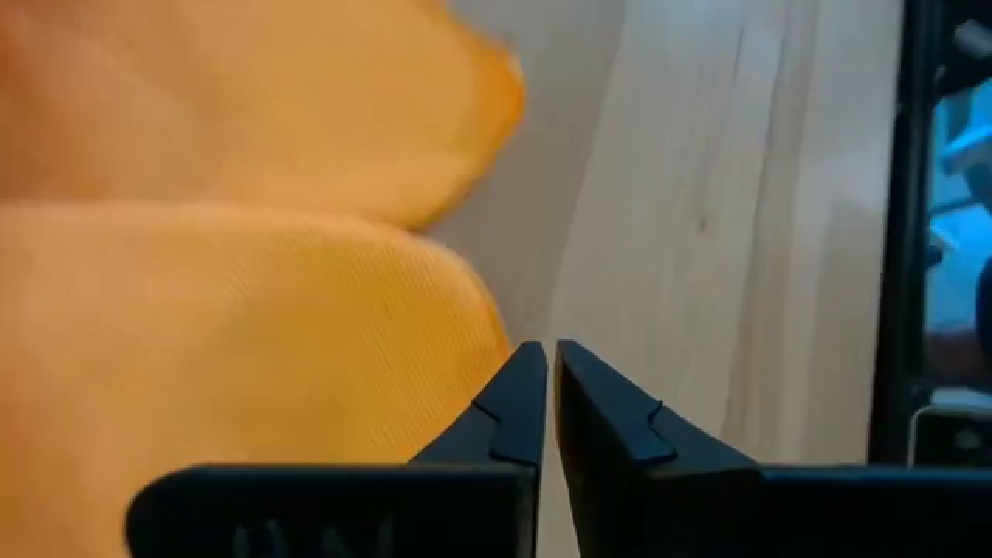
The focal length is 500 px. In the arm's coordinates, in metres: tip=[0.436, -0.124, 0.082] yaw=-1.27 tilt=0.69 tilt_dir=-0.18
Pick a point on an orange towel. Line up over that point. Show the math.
Orange towel: pixel (242, 335)
Spot straight below the gripper: (457, 386)
Gap right in the picture ≈ -0.070 m
Gap up in the picture ≈ 0.014 m
Picture right, in the arm's axes = (cos(yaw), sin(yaw)) = (cos(-1.27), sin(-1.27)) = (0.296, -0.955)
Picture up, in the arm's axes = (-sin(yaw), cos(yaw)) = (0.955, 0.296)
Move = gap right × picture right + gap up × picture up = -0.070 × (0.296, -0.955) + 0.014 × (0.955, 0.296) = (-0.007, 0.071) m
Goal = tip + move = (0.436, -0.124) + (-0.007, 0.071) = (0.429, -0.053) m
Length of the move = √((-0.007)² + 0.071²) = 0.071 m
Lined up to begin with (within 0.02 m)? 0.071 ≥ 0.02, so no
